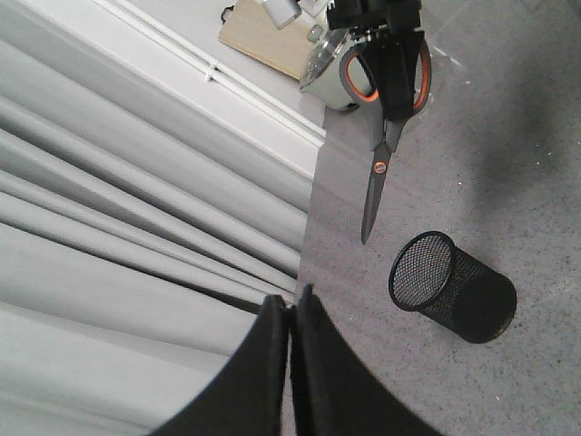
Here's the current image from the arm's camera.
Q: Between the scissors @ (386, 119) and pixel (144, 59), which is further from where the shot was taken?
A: Pixel (144, 59).
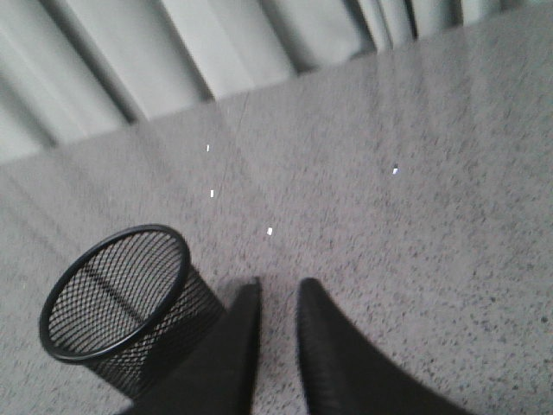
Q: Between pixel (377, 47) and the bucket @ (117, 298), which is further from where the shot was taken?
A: Pixel (377, 47).
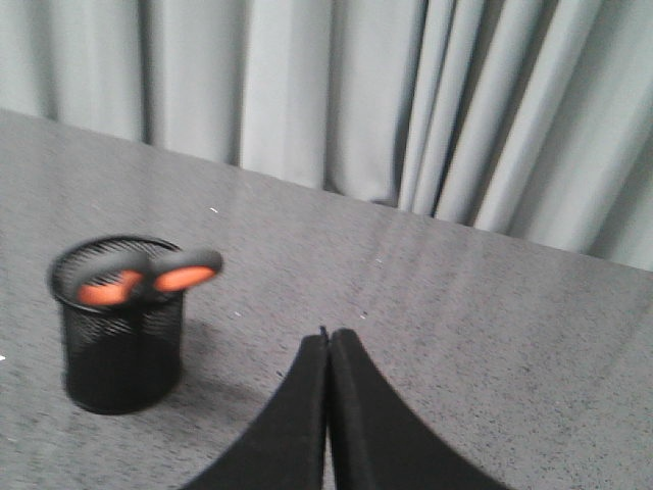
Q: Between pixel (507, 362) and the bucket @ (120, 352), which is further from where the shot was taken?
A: Pixel (507, 362).
